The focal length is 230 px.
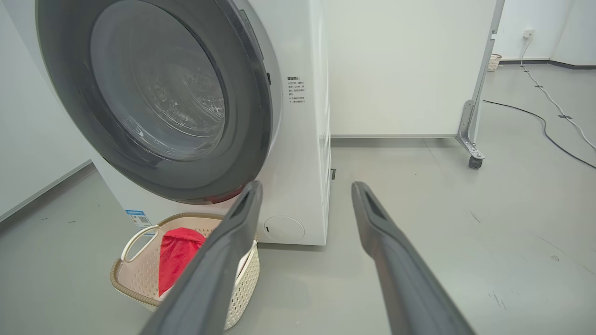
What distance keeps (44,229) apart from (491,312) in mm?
1376

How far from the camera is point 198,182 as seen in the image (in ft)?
1.57

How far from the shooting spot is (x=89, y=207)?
883mm

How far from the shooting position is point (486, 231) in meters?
0.62

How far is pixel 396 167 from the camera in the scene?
0.92m

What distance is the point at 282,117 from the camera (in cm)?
41.3

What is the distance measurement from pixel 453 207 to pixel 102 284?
40.54 inches

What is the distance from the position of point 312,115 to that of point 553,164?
106.5 centimetres

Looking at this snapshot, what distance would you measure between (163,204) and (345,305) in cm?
50.1

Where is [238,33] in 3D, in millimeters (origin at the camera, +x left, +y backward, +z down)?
(80, -312, -184)

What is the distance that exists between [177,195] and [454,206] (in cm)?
78.7

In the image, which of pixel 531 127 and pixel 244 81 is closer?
pixel 244 81

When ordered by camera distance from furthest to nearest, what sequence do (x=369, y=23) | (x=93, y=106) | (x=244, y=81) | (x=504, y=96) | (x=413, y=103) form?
(x=504, y=96)
(x=413, y=103)
(x=369, y=23)
(x=93, y=106)
(x=244, y=81)

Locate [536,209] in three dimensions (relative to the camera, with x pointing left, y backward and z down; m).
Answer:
(-0.724, -0.660, 0.130)

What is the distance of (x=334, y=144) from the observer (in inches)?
44.45

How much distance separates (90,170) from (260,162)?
122.0 cm

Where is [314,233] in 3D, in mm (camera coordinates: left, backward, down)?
(-43, -570, 166)

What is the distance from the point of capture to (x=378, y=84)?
0.91 meters

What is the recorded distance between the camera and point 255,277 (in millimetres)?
507

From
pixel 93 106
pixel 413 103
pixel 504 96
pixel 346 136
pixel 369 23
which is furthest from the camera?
pixel 504 96

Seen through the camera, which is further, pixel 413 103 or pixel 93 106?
pixel 413 103

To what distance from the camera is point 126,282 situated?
45.4 cm

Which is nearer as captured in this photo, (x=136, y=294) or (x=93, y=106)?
(x=136, y=294)
